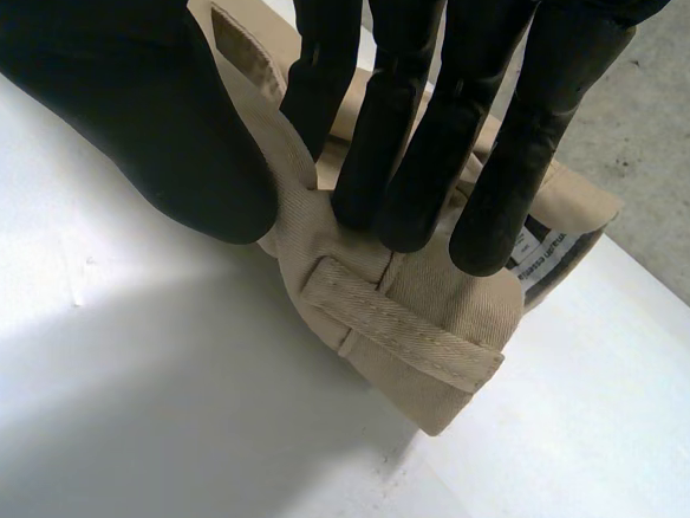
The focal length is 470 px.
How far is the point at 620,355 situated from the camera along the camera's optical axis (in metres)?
0.43

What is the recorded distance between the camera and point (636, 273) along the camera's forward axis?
55.9cm

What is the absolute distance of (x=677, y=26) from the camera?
1.726 ft

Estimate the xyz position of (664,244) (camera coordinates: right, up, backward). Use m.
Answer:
(0.394, 0.018, -0.575)

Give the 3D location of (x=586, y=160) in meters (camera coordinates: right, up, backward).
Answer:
(0.313, 0.128, -0.605)

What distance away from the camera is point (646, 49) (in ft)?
1.79

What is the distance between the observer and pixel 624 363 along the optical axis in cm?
42.0

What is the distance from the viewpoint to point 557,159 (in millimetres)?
625

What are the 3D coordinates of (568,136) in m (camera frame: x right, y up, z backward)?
(0.293, 0.160, -0.611)

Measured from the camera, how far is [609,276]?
0.52 meters

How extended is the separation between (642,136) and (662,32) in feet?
0.38

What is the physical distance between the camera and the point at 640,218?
0.58 m

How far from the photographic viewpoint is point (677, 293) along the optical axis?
1.888 feet

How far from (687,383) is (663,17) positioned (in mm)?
404

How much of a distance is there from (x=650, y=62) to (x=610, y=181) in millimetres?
141

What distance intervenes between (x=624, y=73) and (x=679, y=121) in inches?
3.32
